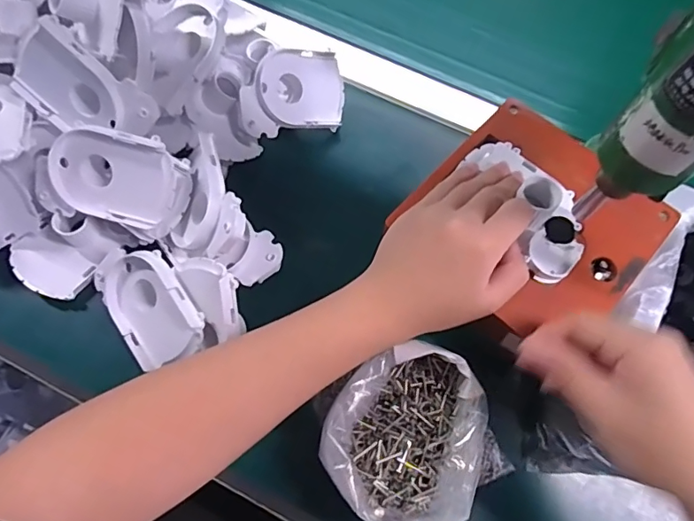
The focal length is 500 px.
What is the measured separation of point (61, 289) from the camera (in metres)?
0.378

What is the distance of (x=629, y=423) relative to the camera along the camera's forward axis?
242 mm

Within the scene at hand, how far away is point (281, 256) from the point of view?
1.243 feet

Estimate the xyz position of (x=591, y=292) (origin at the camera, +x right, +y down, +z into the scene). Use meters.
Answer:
(0.164, 0.022, 0.332)

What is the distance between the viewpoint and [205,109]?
407mm

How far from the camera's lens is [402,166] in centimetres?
44.5

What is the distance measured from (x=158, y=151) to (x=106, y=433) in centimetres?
19.0

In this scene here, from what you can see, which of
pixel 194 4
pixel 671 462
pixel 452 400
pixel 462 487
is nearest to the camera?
pixel 671 462

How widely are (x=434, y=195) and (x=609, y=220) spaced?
5.03 inches

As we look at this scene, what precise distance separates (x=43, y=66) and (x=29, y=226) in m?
0.120

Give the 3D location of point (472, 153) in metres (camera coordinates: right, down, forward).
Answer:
(0.090, -0.077, 0.359)

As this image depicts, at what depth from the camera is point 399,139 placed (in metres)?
0.449

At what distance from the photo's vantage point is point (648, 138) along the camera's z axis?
0.218m

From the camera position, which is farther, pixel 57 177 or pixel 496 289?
pixel 57 177

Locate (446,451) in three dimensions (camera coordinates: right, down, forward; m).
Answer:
(0.063, 0.120, 0.314)

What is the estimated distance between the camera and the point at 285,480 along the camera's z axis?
33.7cm

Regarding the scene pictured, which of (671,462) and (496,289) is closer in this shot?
(671,462)

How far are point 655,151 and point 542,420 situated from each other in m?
0.211

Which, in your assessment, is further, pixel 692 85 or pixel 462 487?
pixel 462 487

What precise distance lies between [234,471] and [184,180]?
0.674 feet

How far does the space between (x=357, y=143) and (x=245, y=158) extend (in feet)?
0.334

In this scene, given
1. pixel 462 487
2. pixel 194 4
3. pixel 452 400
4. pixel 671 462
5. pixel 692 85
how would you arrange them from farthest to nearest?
pixel 194 4 → pixel 452 400 → pixel 462 487 → pixel 671 462 → pixel 692 85

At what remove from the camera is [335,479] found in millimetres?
296
